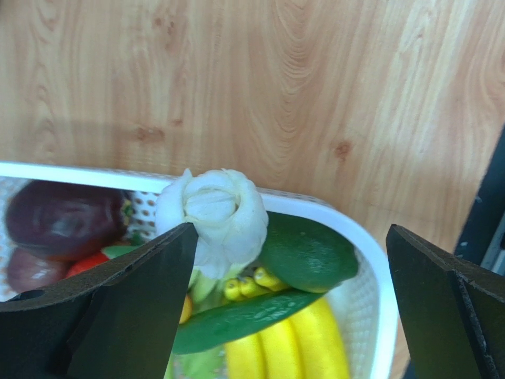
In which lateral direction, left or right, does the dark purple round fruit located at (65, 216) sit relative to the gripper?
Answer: For the dark purple round fruit located at (65, 216), it's left.
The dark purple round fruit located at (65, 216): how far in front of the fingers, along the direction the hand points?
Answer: Roughly 2.6 in.
